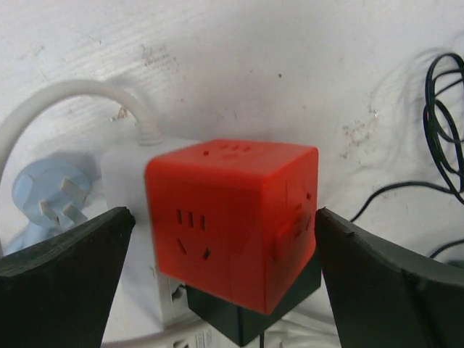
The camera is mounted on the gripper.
Which way in the image would the red cube socket need to slide to cover the blue plug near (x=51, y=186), left or right?
Answer: left
Does dragging the blue plug leftward take it away from the middle of the image?
Answer: yes
